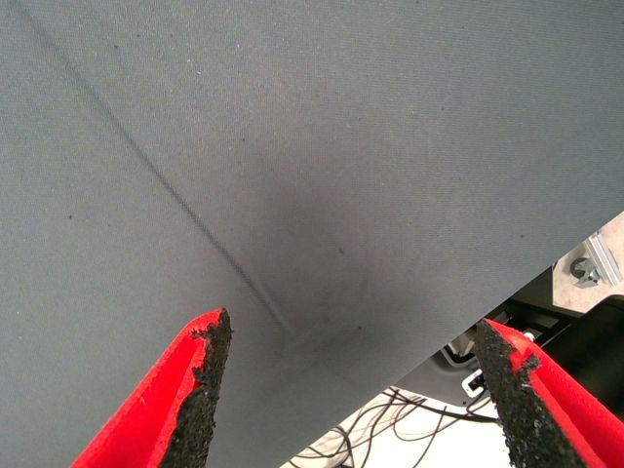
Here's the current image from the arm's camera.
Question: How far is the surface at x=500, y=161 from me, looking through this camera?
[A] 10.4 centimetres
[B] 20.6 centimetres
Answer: B

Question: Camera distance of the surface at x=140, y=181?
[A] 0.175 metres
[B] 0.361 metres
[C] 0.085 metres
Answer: A

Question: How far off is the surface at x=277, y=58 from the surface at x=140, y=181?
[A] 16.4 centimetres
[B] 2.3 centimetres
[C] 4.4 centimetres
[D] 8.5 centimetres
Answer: D

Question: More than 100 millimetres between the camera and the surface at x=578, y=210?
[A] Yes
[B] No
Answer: A

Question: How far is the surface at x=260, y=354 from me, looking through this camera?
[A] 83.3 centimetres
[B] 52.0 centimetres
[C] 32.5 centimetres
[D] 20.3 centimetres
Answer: D

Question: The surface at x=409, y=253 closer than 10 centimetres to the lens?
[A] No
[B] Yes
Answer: A

